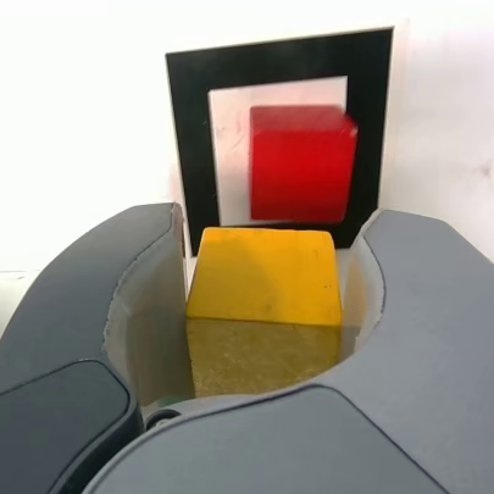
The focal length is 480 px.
Quick check: the red cube at 303,144 wider than 5.4cm? Reply YES or NO. -> NO
Report the depth value at the red cube at 303,144. -> 18.7cm
